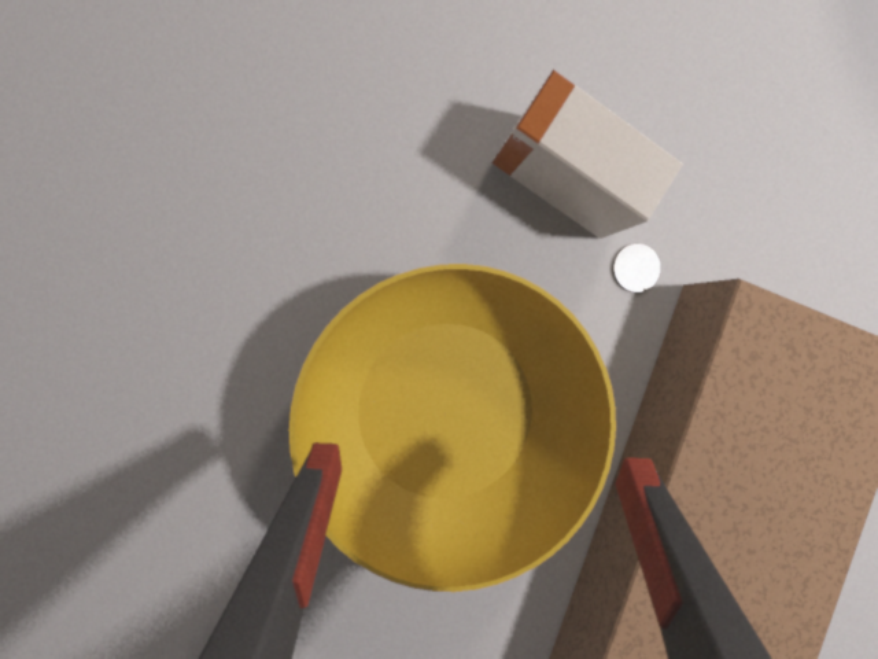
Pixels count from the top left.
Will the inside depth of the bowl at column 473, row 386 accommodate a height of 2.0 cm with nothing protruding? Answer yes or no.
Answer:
Yes.
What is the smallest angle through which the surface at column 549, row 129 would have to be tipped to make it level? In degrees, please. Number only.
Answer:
0
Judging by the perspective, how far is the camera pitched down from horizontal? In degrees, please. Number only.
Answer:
83
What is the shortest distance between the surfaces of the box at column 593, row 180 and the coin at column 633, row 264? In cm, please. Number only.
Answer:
1.0
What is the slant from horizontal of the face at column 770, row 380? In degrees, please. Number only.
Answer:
0
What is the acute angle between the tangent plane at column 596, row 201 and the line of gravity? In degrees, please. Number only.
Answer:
0
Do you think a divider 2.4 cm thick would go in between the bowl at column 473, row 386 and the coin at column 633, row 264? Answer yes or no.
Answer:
Yes.
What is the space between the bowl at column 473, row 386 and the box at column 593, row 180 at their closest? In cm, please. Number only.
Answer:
3.9
